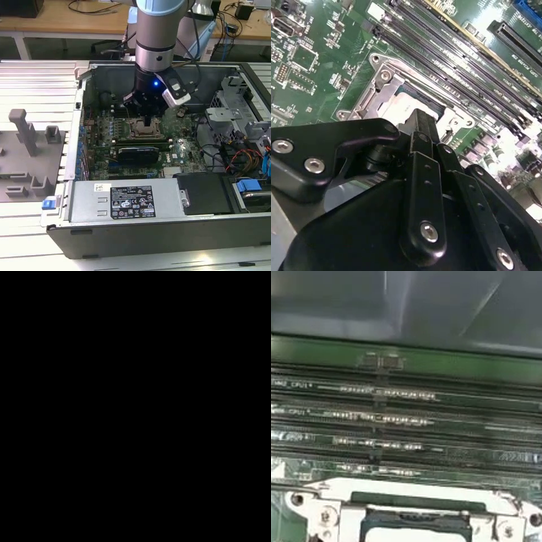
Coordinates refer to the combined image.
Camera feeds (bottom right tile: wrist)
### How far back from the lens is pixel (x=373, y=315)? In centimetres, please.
around 17.3 centimetres

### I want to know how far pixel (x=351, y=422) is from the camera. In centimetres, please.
around 19.1 centimetres

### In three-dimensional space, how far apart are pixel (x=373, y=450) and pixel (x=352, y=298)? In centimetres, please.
around 6.1 centimetres

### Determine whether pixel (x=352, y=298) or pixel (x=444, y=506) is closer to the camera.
pixel (x=352, y=298)

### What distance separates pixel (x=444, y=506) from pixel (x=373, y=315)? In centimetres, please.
around 7.6 centimetres

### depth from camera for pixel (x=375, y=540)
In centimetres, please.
around 18.1 centimetres

